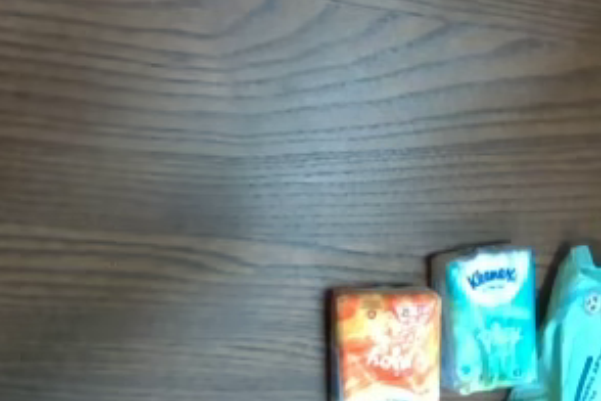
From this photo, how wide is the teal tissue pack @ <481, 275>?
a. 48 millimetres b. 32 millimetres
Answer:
a.
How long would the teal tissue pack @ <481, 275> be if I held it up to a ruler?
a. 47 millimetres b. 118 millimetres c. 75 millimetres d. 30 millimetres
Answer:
c.
